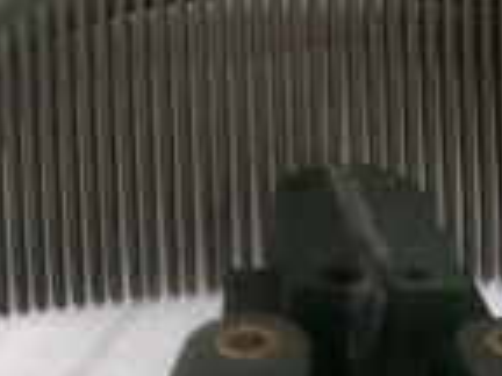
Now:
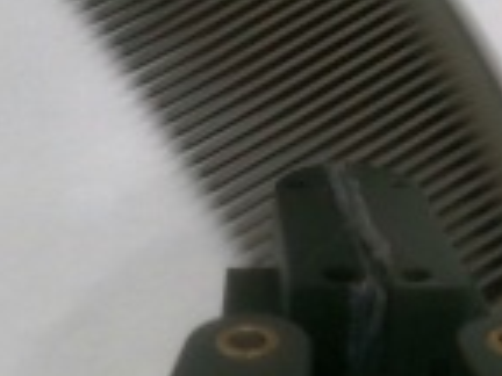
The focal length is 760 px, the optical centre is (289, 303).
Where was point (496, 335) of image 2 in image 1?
on the gripper
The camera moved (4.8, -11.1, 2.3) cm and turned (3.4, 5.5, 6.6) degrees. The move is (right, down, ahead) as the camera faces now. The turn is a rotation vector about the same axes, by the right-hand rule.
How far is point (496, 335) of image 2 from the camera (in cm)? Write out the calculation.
Same point in image 1: it moves with the camera, so can't triangulate
Estimated depth ≈ 7.8 cm
